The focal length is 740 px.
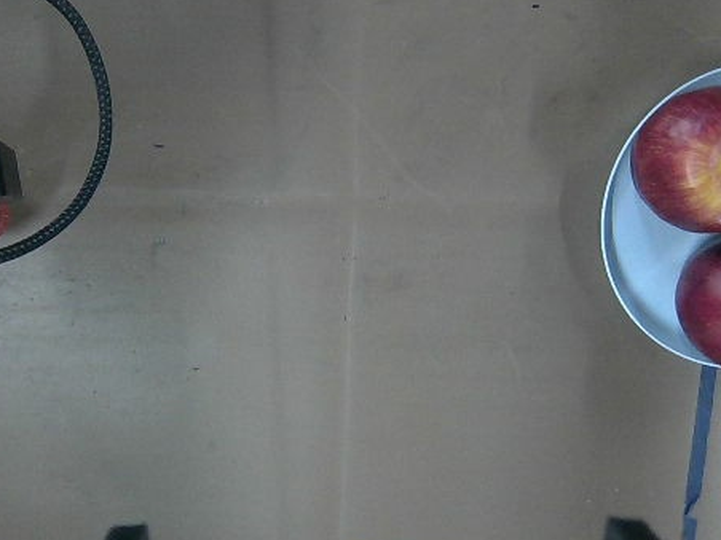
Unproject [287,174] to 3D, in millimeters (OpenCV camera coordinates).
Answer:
(-44, -58, 451)

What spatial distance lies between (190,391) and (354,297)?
122 mm

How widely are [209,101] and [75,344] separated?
0.575 ft

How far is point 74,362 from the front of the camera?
0.461 m

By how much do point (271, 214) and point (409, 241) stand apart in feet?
0.284

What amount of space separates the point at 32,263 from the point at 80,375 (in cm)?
7.7

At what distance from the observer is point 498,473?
49.1 centimetres

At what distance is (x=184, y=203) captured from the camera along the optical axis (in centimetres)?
44.9

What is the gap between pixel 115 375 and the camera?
1.523ft

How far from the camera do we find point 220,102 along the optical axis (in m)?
0.441

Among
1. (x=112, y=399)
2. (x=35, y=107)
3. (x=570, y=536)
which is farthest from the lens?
(x=570, y=536)

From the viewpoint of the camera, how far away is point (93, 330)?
459 millimetres

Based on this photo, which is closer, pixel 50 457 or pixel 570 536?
pixel 50 457

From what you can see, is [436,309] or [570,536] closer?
[436,309]

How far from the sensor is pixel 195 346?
46.5 centimetres

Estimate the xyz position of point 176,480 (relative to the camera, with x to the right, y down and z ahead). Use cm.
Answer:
(-12.1, 13.8, 47.8)

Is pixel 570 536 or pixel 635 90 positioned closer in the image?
pixel 635 90

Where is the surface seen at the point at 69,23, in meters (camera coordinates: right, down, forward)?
(-0.172, -0.146, 0.429)

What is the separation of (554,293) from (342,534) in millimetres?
210

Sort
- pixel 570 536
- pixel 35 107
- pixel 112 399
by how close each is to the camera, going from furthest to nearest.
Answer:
pixel 570 536
pixel 112 399
pixel 35 107

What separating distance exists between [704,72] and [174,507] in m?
0.429

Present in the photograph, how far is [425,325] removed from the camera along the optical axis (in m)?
0.471

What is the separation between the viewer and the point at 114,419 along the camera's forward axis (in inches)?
18.47
